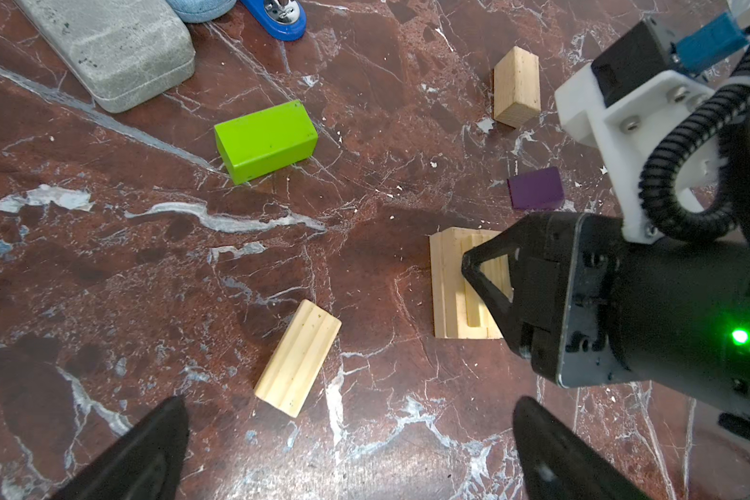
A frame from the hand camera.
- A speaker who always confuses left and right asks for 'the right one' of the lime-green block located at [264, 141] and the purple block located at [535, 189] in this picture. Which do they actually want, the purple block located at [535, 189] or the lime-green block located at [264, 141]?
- The lime-green block.
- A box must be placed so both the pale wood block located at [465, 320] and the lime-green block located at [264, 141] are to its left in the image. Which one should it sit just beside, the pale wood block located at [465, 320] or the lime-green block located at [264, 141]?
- The pale wood block.
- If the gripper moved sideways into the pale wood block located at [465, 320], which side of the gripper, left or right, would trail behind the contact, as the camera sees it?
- Left.
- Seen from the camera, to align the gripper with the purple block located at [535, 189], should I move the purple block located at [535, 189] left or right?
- Left.
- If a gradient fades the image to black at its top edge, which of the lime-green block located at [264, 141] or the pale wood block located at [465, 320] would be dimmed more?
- The lime-green block.
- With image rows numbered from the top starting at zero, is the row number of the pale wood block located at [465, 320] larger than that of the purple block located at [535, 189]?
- Yes.
